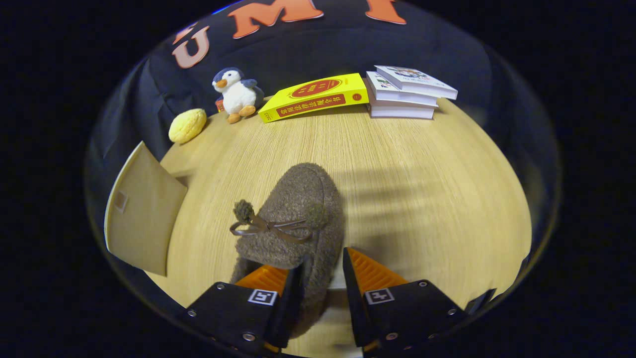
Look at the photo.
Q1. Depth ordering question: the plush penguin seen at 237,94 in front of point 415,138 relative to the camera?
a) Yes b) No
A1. b

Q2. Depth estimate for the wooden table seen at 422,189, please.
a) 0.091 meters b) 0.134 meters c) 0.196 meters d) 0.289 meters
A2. c

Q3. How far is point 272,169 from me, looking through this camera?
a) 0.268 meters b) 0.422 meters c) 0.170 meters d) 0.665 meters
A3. a

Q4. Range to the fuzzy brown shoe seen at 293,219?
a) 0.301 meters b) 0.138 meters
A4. b

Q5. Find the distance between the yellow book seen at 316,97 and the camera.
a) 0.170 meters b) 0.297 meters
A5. b

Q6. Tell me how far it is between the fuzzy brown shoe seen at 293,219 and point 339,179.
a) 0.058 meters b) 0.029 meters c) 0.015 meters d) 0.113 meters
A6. d

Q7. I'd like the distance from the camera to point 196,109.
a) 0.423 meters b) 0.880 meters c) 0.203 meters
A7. a

